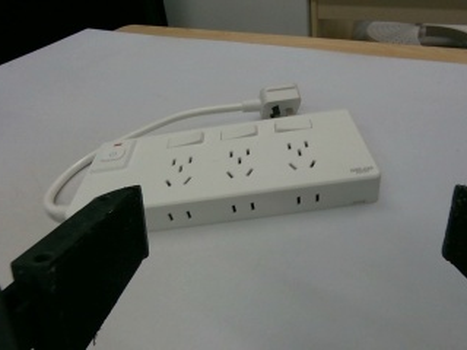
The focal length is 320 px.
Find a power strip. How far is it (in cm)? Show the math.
Location: (289, 164)
Opposite edges: (76, 193), (370, 154)
Apparent size = sqrt((370 - 76)^2 + (193 - 154)^2) = 297 px
Physical size: about 21.0 cm
Distance = focal length * physical size / apparent size = 320 * 21.0 / 297 = 22.6 cm
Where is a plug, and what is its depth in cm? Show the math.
Location: (279, 98)
Opposite edges: (261, 104), (300, 98)
Apparent size = sqrt((300 - 261)^2 + (104 - 98)^2) = 39 px
Physical size: about 3.5 cm
Distance = focal length * physical size / apparent size = 320 * 3.5 / 39 = 28.7 cm
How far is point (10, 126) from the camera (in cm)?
36.9
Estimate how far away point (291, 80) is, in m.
0.37
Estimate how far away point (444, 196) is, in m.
0.22
